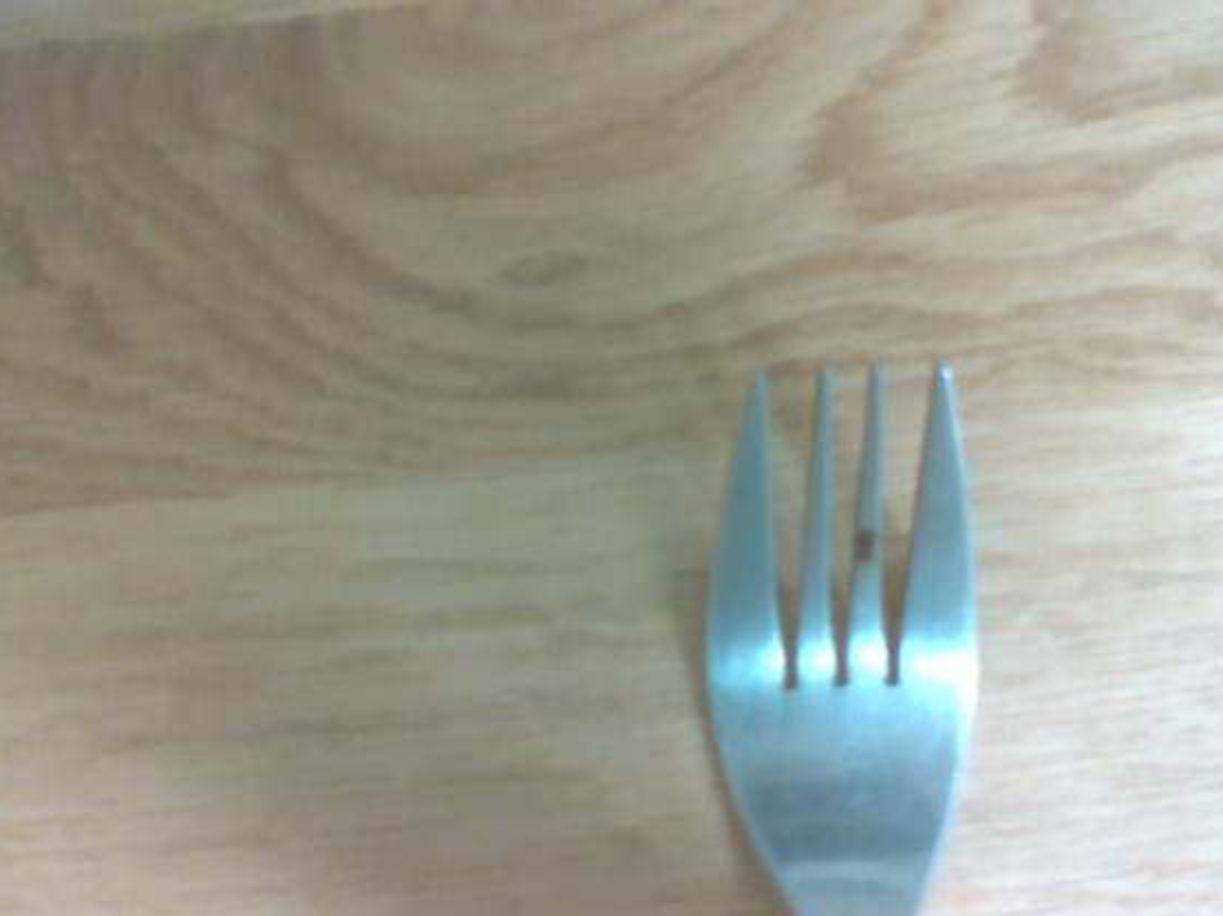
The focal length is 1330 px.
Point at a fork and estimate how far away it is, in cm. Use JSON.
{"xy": [846, 705], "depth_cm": 14.2}
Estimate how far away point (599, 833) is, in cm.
14.7
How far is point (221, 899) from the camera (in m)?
0.15
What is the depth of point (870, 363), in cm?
14.5
